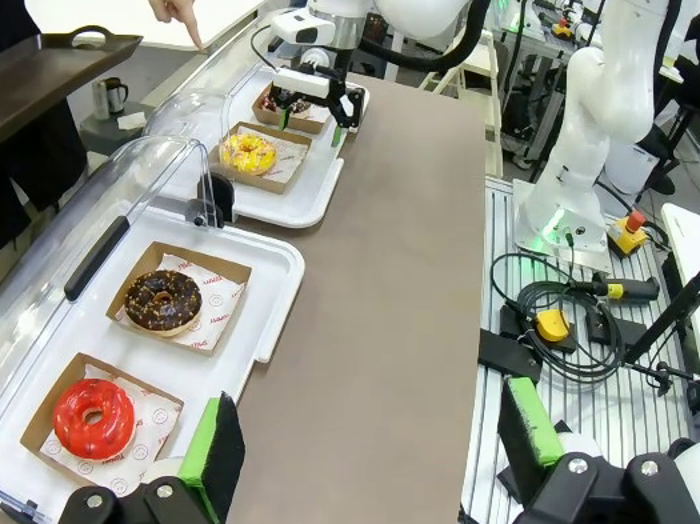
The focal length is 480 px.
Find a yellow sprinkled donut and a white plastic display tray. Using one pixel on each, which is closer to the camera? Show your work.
Yellow sprinkled donut: pixel (246, 154), depth ≈ 75.7 cm
White plastic display tray: pixel (80, 327), depth ≈ 53.9 cm
Comparison: 53.9 < 75.7
Closer to the camera: white plastic display tray
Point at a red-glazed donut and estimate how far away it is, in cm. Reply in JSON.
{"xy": [95, 414], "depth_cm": 44.8}
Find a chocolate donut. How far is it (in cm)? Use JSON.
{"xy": [163, 300], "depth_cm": 55.6}
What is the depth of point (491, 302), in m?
0.84
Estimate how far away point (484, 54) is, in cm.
185.0
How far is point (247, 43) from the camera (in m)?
0.71
